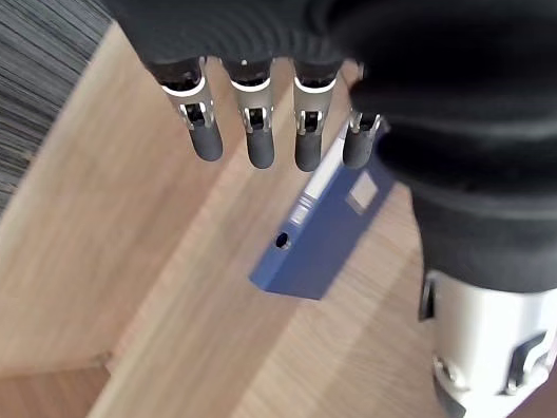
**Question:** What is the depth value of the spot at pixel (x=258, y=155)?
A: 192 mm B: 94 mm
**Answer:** A

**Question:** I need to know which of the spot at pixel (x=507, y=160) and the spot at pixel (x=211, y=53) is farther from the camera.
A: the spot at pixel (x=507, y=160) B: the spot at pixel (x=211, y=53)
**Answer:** B

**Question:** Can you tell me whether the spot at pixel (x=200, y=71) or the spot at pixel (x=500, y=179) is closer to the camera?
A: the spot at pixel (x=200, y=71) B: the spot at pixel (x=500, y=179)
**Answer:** B

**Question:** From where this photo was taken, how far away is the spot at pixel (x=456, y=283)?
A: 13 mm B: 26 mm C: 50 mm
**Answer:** C

